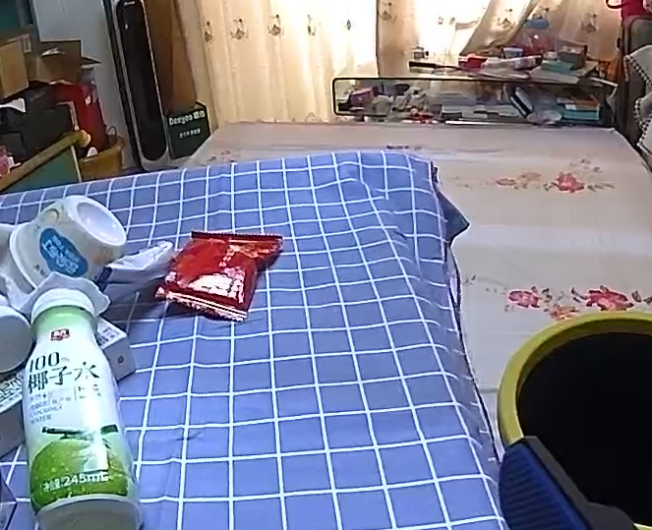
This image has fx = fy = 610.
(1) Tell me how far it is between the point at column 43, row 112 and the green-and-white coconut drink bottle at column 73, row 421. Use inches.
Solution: 87.0
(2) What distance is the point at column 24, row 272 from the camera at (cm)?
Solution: 39.5
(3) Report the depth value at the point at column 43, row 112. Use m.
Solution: 2.124
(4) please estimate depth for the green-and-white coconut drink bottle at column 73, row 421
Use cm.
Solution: 25.6
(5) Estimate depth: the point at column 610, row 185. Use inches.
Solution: 74.1
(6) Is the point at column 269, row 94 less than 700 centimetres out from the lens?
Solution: Yes
